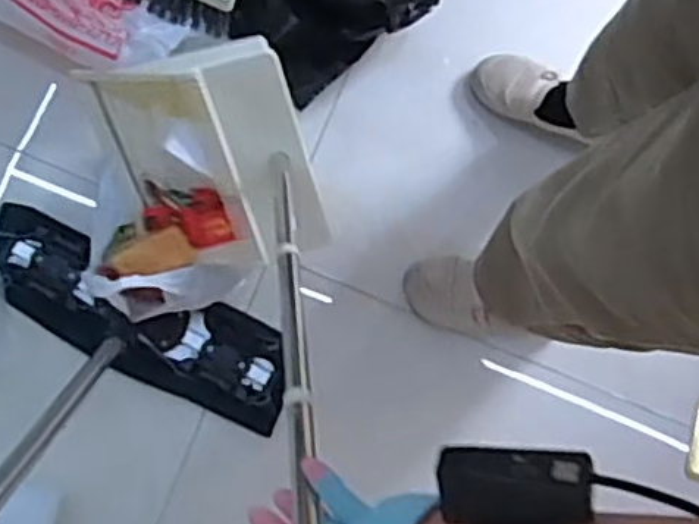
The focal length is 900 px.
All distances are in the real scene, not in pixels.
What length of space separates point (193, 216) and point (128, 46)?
258 mm

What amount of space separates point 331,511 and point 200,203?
1.900ft

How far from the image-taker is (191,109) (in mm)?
1034

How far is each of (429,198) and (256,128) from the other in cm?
39.2

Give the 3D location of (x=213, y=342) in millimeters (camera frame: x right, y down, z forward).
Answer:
(-183, 108, 1215)

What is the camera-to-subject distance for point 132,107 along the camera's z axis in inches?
39.91

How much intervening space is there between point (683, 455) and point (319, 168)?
669 millimetres

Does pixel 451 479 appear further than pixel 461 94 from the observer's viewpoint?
No

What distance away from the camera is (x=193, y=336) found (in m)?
1.22

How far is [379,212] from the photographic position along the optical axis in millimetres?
1273

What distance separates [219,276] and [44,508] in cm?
38.1

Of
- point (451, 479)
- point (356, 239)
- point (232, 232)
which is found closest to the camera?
point (451, 479)

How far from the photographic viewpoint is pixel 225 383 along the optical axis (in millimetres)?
1207

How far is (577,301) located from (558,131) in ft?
1.68

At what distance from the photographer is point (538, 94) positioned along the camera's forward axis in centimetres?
126.2

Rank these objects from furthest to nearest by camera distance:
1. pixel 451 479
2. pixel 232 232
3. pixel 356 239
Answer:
pixel 356 239 → pixel 232 232 → pixel 451 479

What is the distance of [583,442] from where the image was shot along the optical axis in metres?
1.33

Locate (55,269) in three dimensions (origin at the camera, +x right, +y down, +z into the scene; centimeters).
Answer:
(-39.4, 0.9, 120.5)

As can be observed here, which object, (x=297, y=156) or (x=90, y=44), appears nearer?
(x=297, y=156)

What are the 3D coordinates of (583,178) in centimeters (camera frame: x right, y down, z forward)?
(20.2, -7.3, 76.9)

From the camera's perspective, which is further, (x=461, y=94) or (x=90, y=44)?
(x=461, y=94)

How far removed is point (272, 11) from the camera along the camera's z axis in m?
1.23

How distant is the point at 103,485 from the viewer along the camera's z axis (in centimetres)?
120.7
